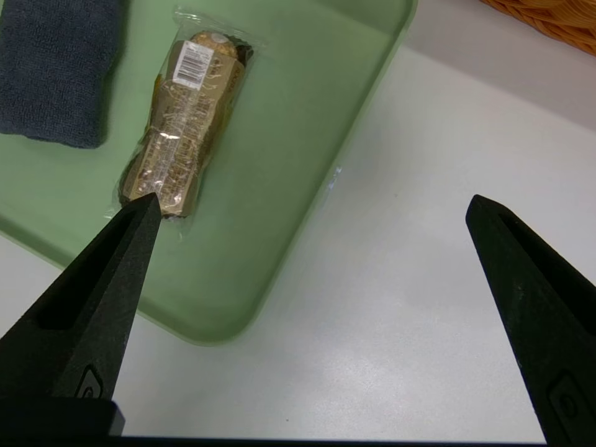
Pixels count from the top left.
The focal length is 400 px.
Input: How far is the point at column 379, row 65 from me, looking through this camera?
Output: 25.7 centimeters
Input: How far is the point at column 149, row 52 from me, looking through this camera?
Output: 26.3 centimeters
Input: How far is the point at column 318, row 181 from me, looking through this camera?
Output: 25.7 centimeters
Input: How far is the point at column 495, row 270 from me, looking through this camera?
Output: 10.4 centimeters
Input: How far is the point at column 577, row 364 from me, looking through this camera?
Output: 7.3 centimeters
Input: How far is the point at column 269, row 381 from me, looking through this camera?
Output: 25.5 centimeters
